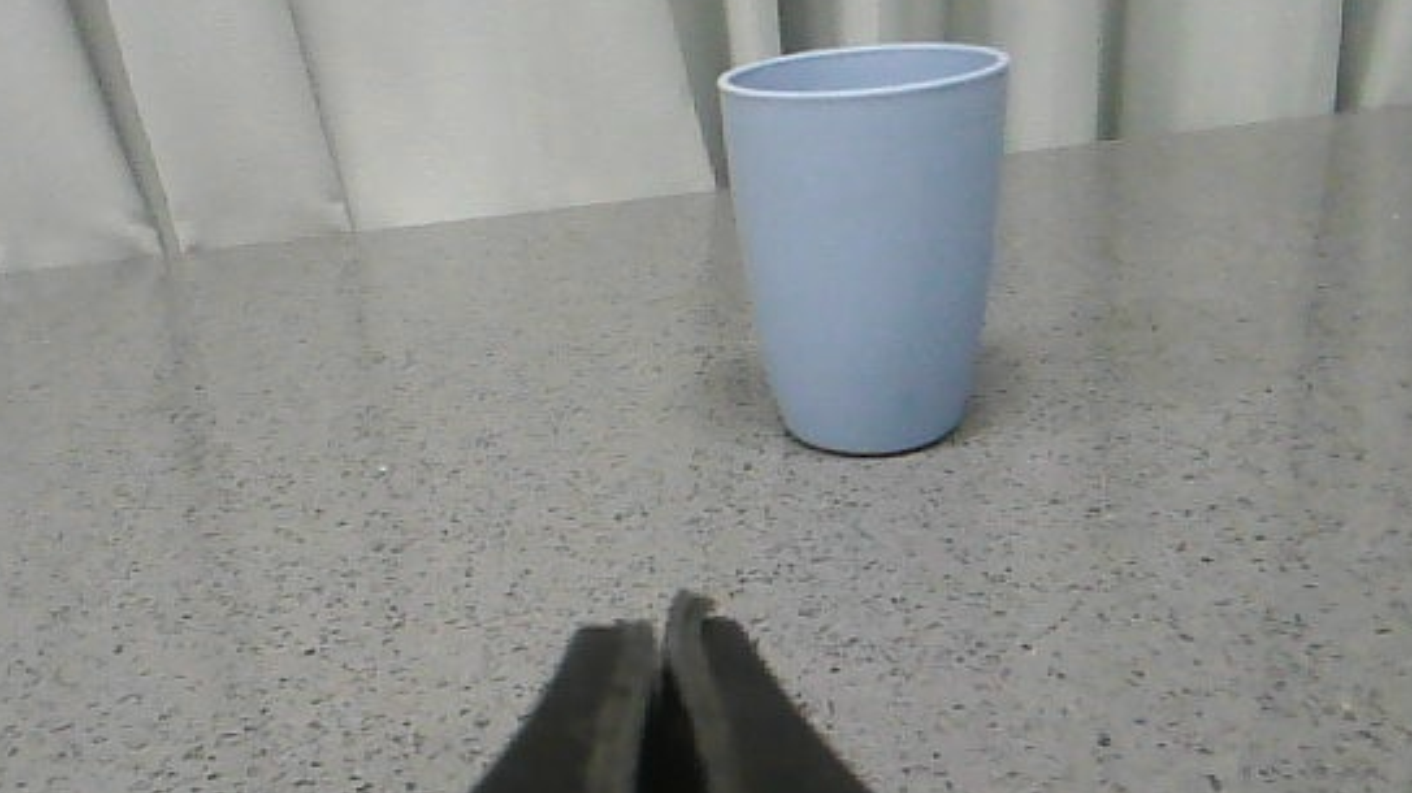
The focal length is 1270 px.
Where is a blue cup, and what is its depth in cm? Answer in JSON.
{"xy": [864, 250], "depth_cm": 33.0}
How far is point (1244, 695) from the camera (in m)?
0.25
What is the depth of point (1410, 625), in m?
0.27
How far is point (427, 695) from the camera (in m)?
0.28
